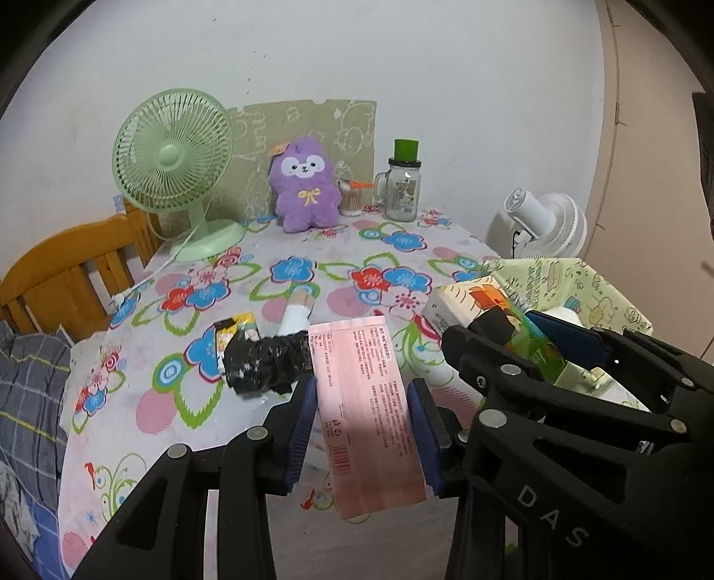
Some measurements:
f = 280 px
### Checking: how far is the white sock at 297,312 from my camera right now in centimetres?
Approximately 31.2 centimeters.

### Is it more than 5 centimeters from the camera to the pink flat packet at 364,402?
Yep.

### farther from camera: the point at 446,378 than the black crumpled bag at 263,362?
Yep.

